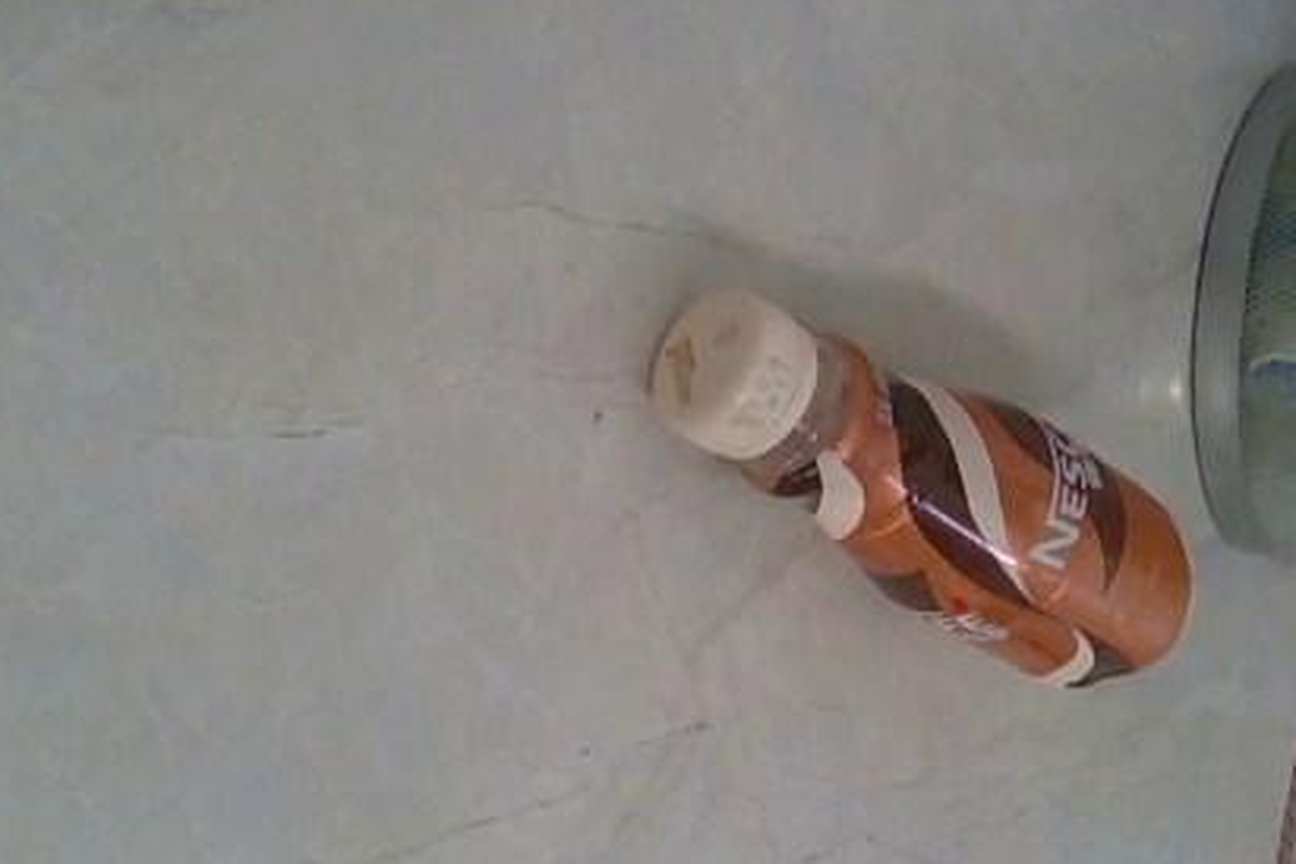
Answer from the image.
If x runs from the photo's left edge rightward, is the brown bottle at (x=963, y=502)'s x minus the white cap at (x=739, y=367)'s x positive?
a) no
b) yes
b) yes
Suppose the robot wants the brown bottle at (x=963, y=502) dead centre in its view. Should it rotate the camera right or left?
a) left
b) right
b) right
